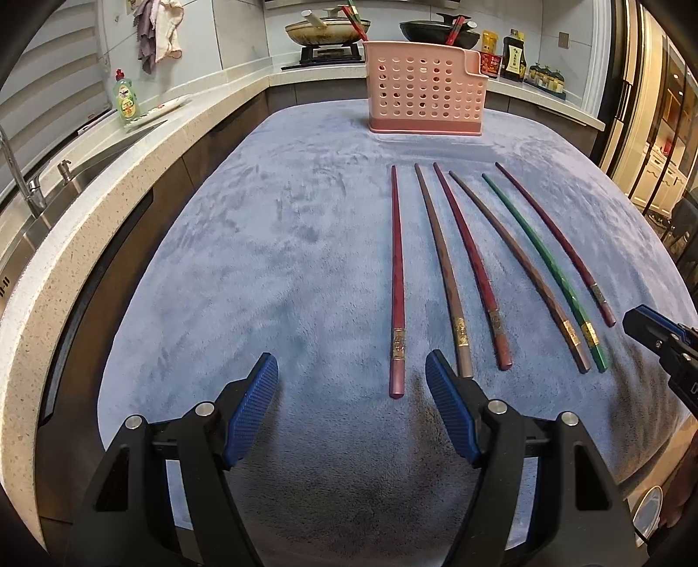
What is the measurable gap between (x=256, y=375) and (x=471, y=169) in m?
0.304

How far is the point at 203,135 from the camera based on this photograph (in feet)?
1.207

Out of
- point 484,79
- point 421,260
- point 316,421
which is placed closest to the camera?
point 316,421

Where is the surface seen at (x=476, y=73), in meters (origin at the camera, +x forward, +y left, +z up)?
(0.295, -0.203, 0.336)

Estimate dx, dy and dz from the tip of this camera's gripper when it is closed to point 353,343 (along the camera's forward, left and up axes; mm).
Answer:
(23, -2, 0)

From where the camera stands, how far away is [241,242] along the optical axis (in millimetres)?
215

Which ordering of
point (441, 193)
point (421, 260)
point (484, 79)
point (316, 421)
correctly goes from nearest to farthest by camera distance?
point (316, 421) < point (421, 260) < point (441, 193) < point (484, 79)

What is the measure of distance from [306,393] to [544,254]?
21.2cm

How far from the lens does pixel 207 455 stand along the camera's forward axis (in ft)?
0.174

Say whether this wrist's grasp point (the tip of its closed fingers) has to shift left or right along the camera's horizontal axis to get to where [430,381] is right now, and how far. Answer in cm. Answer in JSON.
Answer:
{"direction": "right", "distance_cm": 3.7}

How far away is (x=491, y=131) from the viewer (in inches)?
14.61

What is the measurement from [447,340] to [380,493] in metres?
0.095

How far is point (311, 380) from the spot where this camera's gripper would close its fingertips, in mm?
30

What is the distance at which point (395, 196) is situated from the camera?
0.240 m

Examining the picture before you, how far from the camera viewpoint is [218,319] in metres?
0.168

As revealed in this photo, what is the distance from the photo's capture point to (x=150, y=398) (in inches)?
5.13

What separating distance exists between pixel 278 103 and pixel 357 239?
0.756m

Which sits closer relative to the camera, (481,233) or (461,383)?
(461,383)

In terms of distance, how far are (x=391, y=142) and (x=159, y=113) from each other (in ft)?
1.881

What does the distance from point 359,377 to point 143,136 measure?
520mm

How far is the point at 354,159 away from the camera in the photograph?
295mm

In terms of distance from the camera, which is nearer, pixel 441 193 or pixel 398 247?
pixel 398 247

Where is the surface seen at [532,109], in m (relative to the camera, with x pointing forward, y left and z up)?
(0.639, -0.653, 0.622)

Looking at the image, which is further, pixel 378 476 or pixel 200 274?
pixel 200 274

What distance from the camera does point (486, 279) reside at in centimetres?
17.1

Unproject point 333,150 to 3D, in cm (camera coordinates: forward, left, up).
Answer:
(31.5, 2.1, 17.0)

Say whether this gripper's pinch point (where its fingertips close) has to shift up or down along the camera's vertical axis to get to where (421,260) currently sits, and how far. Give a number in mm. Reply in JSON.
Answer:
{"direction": "up", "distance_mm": 52}
